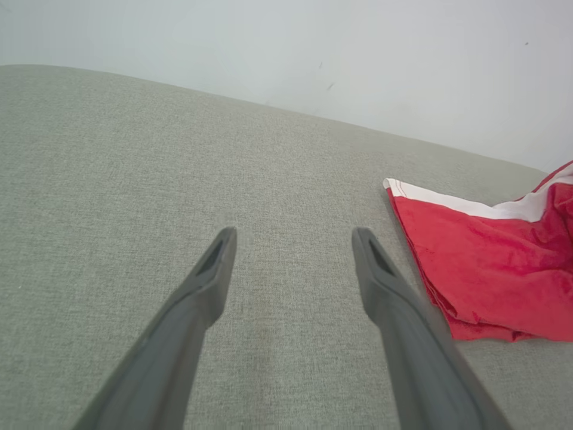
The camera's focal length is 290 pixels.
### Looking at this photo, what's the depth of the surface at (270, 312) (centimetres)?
18.5

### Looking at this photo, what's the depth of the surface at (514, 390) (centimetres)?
20.0

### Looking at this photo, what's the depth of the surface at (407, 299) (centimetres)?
7.2

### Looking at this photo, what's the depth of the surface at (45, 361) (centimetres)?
14.1

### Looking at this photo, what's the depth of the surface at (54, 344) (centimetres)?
14.6

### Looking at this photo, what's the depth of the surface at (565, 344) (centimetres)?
23.9

